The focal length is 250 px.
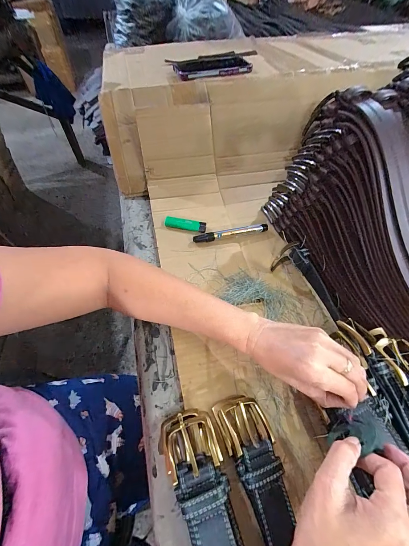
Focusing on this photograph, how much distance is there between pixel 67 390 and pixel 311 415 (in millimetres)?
353

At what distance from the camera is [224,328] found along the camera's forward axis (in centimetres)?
29.8

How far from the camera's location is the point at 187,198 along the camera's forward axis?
541 millimetres

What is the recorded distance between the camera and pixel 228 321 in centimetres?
29.9

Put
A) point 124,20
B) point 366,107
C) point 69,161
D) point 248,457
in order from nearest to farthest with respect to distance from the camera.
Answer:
point 248,457, point 366,107, point 124,20, point 69,161

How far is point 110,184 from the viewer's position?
191.9 centimetres

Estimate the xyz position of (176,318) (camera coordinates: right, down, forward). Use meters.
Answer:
(-0.034, 0.056, 0.312)

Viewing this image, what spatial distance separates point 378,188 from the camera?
34.4 cm

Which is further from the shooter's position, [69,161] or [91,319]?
[69,161]

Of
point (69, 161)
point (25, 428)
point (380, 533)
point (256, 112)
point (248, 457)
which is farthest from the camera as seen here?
point (69, 161)

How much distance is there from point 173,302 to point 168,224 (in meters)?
0.227

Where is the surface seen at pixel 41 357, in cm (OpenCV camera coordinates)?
(-71.0, 36.7, 110.3)

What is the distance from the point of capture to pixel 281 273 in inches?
17.34

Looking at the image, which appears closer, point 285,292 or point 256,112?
point 285,292

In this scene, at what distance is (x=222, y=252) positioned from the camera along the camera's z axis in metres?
0.459

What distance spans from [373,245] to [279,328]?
8.14 inches

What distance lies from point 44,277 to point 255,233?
35.6cm

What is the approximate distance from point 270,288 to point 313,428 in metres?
0.195

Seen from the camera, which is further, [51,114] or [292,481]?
[51,114]

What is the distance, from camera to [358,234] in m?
0.379

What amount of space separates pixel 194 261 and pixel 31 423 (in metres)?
0.307

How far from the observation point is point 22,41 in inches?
62.30

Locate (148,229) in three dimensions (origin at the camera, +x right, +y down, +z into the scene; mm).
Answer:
(-108, -84, 491)
